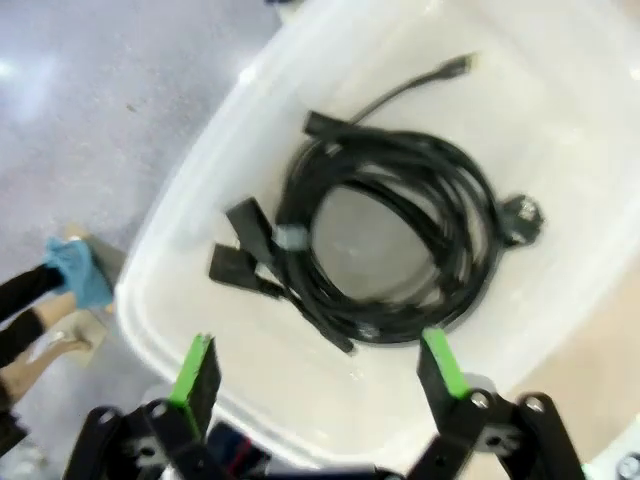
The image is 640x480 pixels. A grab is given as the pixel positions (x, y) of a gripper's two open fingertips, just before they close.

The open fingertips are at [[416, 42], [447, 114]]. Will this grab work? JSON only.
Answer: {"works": true}

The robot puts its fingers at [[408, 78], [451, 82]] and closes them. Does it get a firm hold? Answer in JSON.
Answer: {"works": false, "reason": "too_narrow"}

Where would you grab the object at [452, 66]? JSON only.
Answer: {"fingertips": [[420, 60], [439, 100]]}

